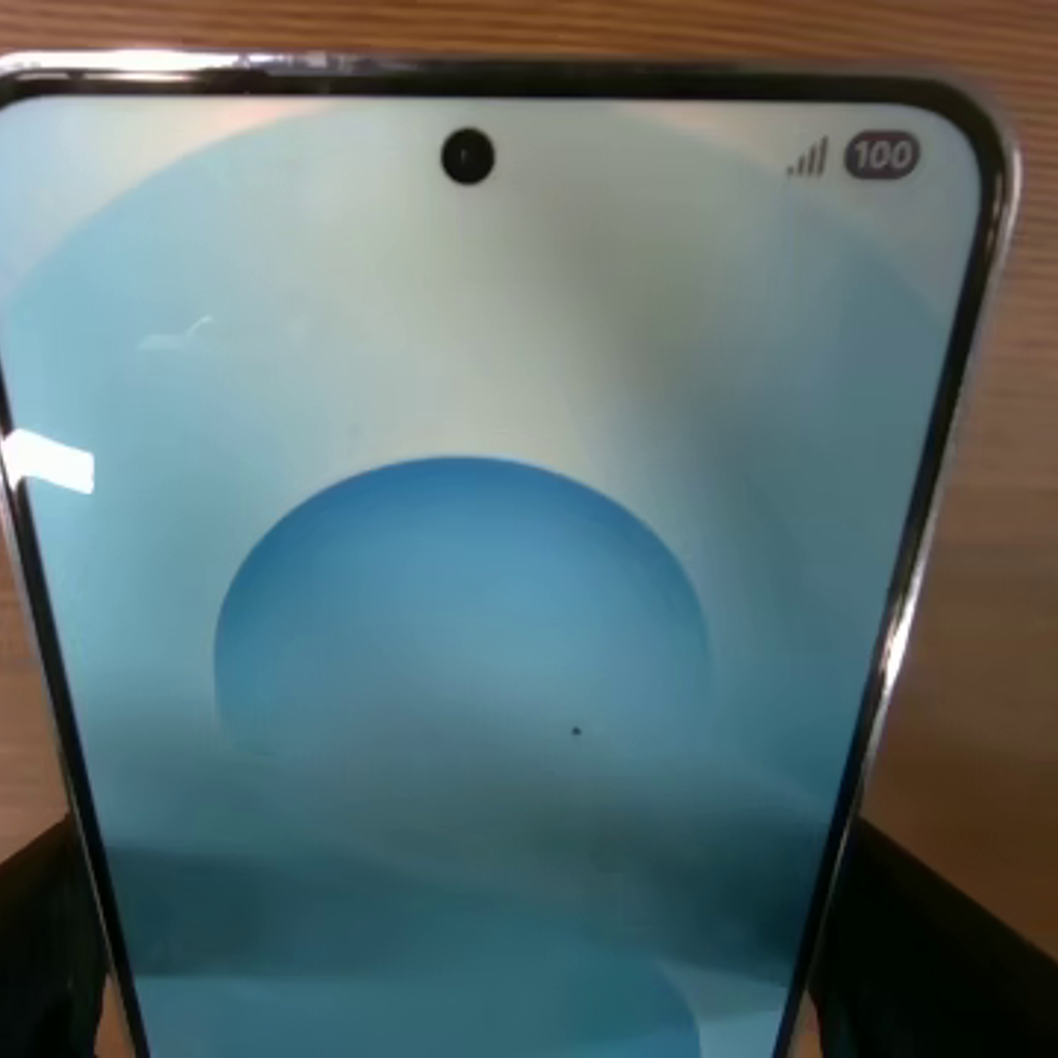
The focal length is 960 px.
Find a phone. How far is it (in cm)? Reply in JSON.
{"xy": [468, 342], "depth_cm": 6.6}
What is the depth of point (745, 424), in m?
0.068
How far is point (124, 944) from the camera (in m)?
0.087
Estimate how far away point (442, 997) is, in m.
0.091
